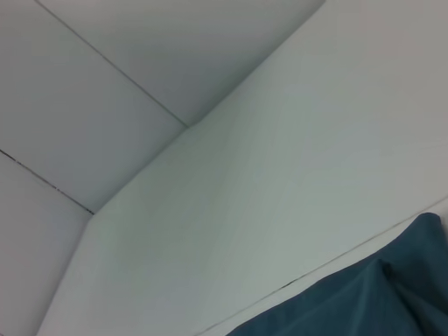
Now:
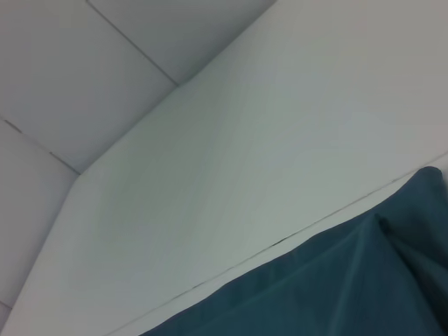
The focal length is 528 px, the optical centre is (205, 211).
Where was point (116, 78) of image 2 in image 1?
[128, 122]
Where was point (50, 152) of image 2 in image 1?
[65, 194]
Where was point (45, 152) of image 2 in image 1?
[60, 194]
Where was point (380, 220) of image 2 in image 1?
[383, 265]
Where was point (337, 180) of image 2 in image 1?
[342, 224]
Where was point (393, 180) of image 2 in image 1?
[395, 225]
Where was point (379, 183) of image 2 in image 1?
[381, 227]
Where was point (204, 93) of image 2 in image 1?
[212, 135]
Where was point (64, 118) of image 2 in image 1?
[78, 161]
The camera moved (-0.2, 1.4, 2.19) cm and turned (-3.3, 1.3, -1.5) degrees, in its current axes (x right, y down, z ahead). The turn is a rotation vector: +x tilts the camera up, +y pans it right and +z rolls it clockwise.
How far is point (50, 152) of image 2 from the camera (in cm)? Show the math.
Same point in image 1: (65, 194)
Lens distortion: small
Without the rotation = (65, 194) rotated by (3.3, -1.3, 1.5) degrees = (52, 159)
Shift in y = 159 - 152 = 7 px, too small to triangulate
Depth by eye ≈ 125.8 cm
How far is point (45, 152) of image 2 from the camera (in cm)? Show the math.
Same point in image 1: (60, 194)
Lens distortion: small
Without the rotation = (60, 194) rotated by (3.3, -1.3, 1.5) degrees = (47, 159)
Shift in y = 159 - 152 = 7 px, too small to triangulate
Depth by eye ≈ 125.9 cm
